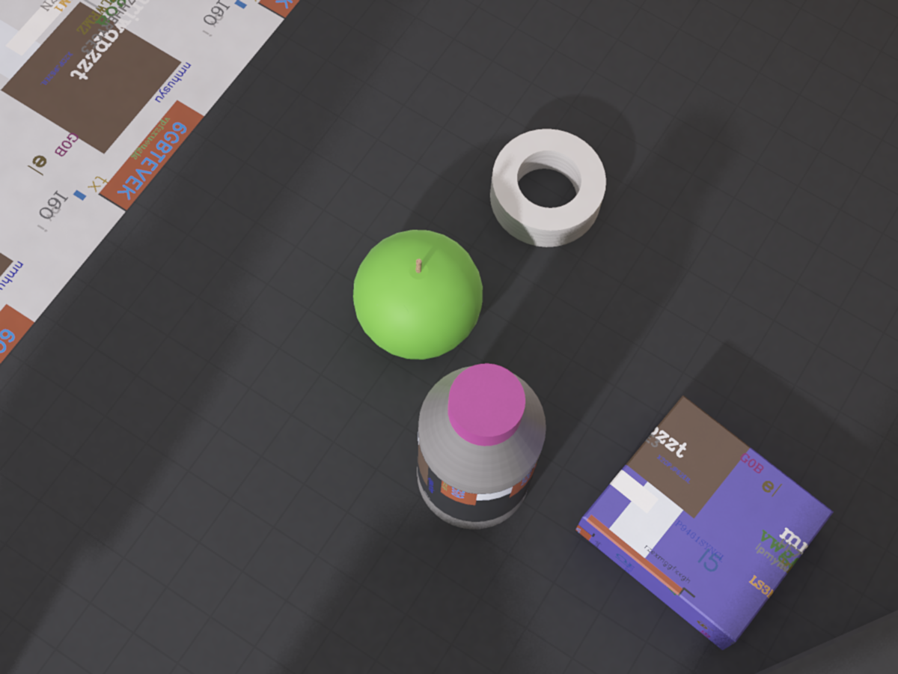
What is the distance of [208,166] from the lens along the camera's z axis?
67.4cm

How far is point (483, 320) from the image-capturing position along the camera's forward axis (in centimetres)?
64.8

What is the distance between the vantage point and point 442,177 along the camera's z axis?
676mm

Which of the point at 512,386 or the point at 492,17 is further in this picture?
the point at 492,17

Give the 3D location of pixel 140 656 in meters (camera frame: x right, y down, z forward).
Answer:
(-0.136, 0.141, 0.586)

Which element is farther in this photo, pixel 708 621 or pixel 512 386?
pixel 708 621

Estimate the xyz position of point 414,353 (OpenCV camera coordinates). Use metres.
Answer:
(-0.016, 0.008, 0.610)

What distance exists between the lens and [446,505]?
0.583 m

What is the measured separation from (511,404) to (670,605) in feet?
0.477

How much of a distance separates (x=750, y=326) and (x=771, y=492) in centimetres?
9.4

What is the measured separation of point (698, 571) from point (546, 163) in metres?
0.221

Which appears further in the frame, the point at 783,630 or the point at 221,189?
the point at 221,189

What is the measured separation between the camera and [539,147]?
0.662 metres

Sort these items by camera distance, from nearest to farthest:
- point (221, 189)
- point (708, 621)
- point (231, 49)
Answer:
point (708, 621), point (221, 189), point (231, 49)

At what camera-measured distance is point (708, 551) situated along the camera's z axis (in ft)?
1.915

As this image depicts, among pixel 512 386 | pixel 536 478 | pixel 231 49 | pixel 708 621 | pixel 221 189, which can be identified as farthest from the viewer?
pixel 231 49

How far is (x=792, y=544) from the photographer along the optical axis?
0.586 metres

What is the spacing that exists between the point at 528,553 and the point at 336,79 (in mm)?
267

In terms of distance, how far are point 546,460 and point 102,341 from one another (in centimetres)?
22.0

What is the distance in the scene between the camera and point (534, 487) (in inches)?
24.37

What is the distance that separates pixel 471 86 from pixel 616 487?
232mm

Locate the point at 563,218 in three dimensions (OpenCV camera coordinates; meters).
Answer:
(0.056, -0.058, 0.648)

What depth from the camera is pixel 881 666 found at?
0.585m
